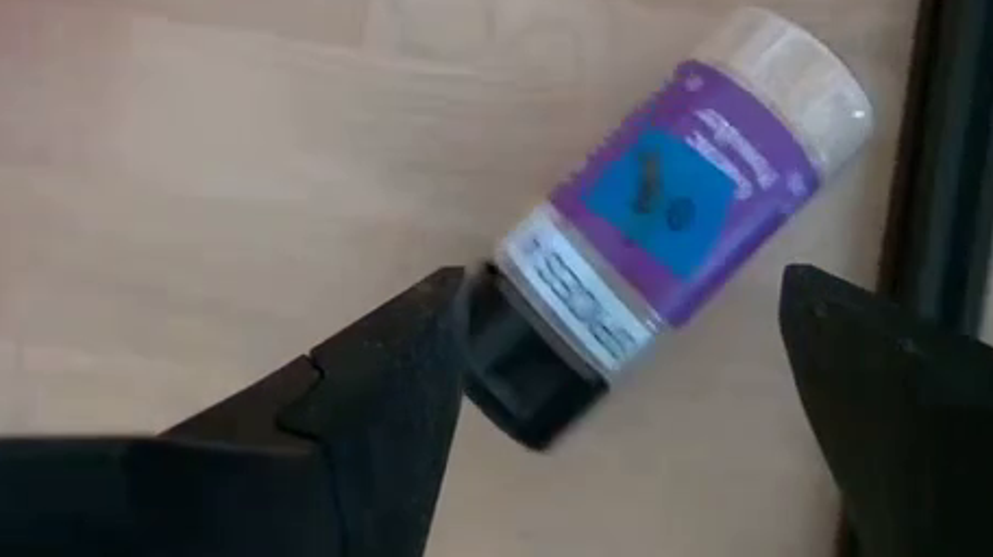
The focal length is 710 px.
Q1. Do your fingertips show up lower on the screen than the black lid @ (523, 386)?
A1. No

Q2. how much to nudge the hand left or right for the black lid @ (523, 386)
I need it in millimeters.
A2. left by 18

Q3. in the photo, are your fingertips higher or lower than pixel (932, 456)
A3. Higher

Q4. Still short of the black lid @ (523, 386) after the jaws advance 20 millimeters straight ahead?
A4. Yes

